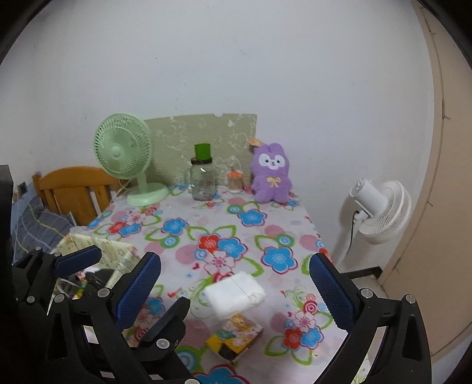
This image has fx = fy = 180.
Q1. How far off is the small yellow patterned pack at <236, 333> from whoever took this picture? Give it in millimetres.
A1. about 207 mm

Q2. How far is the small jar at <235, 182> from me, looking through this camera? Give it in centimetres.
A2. about 64.1 cm

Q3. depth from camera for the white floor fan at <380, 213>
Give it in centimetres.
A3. about 54.1 cm

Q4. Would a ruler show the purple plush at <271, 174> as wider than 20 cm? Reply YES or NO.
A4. NO

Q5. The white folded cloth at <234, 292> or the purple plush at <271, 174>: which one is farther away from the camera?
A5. the purple plush

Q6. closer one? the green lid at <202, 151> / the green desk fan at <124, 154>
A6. the green desk fan

